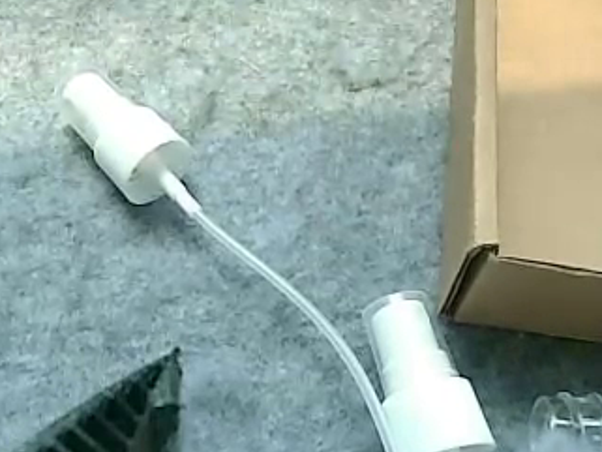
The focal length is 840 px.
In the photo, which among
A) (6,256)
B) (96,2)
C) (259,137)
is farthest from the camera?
(96,2)

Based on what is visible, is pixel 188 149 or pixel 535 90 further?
pixel 535 90

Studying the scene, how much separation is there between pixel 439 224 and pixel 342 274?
3.1 cm

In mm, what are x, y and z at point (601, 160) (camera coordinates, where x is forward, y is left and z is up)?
(251, -84, 18)

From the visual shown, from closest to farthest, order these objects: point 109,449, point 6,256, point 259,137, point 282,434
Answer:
point 109,449 → point 282,434 → point 6,256 → point 259,137

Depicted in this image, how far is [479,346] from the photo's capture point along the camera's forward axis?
22.5 cm

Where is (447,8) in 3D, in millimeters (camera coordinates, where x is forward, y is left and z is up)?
(278, -46, 69)

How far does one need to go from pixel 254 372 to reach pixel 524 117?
11.0 centimetres

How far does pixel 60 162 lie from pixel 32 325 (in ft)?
0.171

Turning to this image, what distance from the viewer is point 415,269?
0.235 meters

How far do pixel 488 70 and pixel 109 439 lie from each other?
0.462 feet

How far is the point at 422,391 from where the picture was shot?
7.87 inches

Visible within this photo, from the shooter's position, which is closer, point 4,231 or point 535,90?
point 4,231

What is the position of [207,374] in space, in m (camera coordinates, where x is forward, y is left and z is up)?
(0.218, 0.024, -0.039)

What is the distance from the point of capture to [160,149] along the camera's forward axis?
0.745 ft

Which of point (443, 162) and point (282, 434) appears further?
point (443, 162)

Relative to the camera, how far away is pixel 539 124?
0.256 m

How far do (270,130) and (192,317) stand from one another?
6.4 cm

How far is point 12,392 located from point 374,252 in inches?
4.11

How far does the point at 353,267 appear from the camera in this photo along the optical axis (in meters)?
0.234

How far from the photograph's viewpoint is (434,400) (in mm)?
198

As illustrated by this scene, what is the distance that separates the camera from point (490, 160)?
200mm

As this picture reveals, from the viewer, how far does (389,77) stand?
0.867 feet
